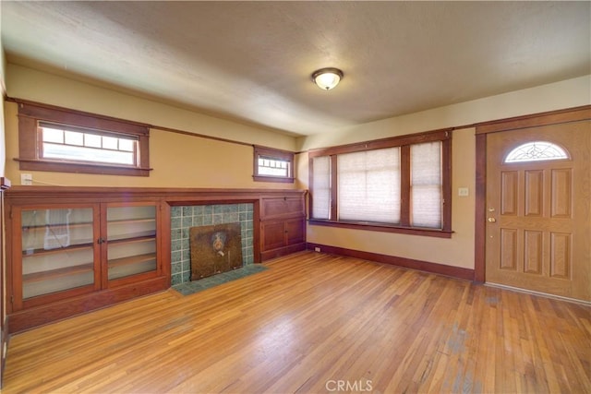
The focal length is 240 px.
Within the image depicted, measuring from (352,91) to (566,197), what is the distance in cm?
297

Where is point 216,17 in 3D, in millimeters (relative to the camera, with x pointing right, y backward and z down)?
(-617, -1898, -1407)

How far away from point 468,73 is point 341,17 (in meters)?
1.86

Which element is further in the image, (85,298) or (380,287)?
(380,287)

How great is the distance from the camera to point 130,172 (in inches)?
131

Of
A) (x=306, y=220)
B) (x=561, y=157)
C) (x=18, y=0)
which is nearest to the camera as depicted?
(x=18, y=0)

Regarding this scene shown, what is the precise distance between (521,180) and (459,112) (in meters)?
1.29

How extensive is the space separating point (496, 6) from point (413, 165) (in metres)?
2.62

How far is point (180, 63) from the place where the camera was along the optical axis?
8.38 feet

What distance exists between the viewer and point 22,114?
8.48ft

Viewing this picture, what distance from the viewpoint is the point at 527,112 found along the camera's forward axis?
3.22 m

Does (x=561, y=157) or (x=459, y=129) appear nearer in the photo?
(x=561, y=157)

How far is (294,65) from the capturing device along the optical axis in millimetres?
2613

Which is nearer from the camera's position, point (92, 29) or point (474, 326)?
point (92, 29)

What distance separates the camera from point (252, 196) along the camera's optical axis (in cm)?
459

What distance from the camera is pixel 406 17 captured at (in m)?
1.91

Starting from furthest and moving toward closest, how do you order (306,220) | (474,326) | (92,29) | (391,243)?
(306,220) > (391,243) > (474,326) > (92,29)

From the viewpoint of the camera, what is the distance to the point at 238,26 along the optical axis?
2.00 meters

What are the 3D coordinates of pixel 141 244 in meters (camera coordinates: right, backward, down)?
(-2.11, -3.33, 0.65)

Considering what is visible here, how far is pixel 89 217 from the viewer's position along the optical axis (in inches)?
112

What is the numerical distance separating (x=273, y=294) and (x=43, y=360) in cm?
217

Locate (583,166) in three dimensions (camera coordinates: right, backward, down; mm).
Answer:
(3434, -2900, -364)

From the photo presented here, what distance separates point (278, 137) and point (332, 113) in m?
1.68
